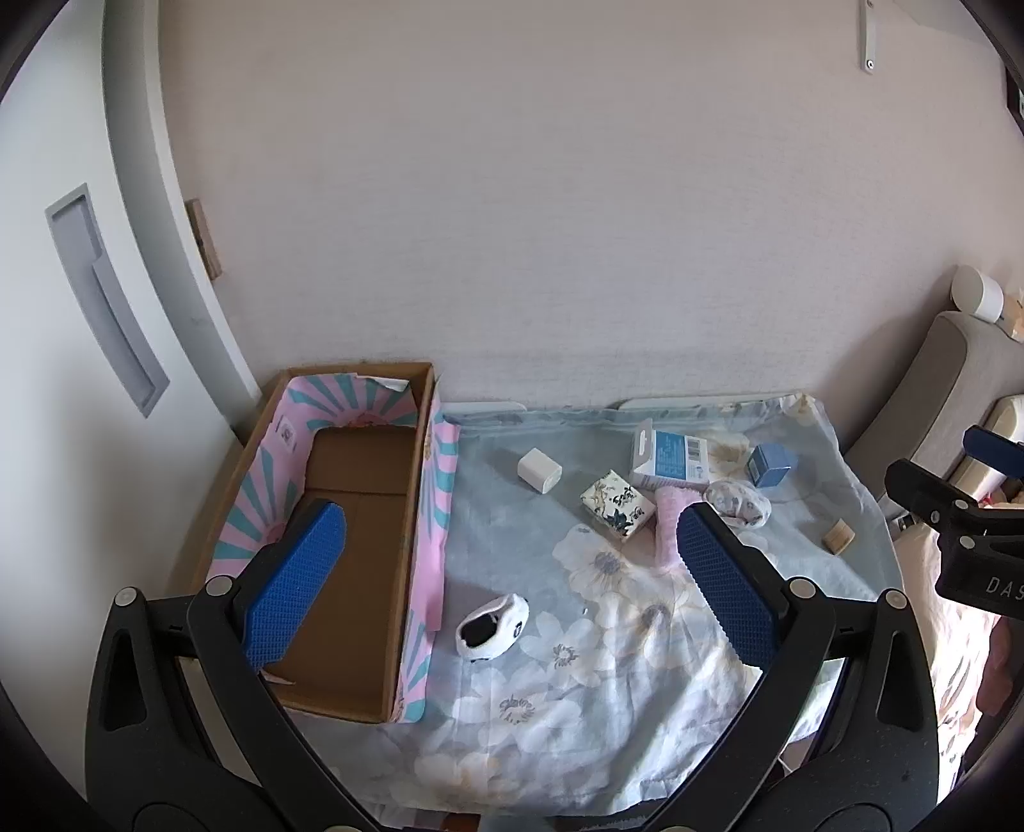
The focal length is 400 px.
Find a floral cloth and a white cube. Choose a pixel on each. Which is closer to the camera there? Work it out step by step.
Floral cloth: at (576, 640), depth ≈ 30.4 cm
White cube: at (539, 471), depth ≈ 41.5 cm
Compare the depths: 30.4 < 41.5
Closer to the camera: floral cloth
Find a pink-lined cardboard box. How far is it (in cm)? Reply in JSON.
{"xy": [359, 512], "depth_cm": 39.9}
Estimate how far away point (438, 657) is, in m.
0.293
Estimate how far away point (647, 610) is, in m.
0.320
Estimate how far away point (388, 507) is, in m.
0.406
